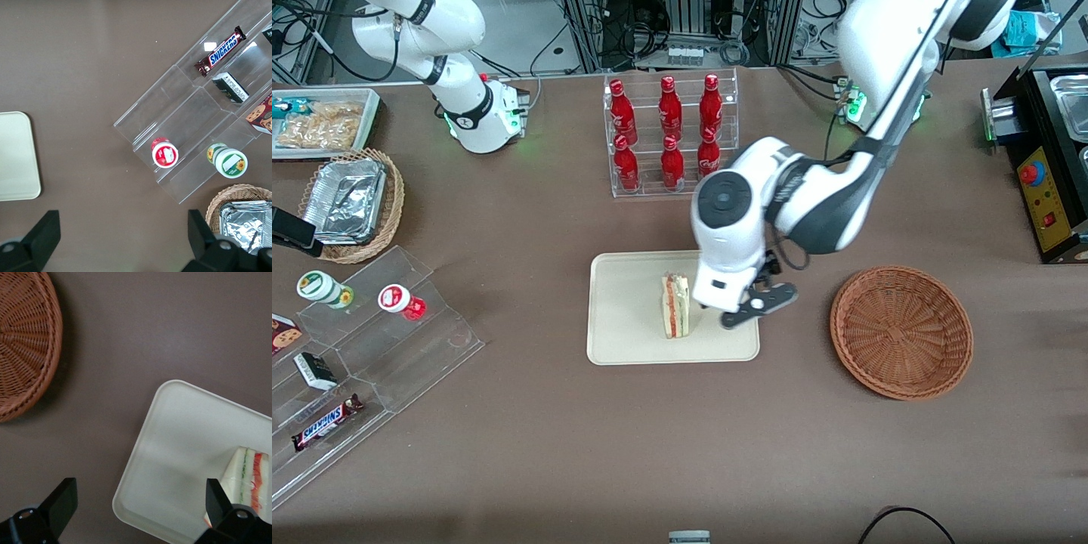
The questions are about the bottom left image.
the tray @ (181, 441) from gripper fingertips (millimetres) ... 204
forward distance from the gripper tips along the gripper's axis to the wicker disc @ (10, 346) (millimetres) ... 225
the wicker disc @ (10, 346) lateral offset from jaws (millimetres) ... 234 to the left
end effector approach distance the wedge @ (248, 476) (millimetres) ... 139
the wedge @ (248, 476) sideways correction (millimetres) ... 140 to the right
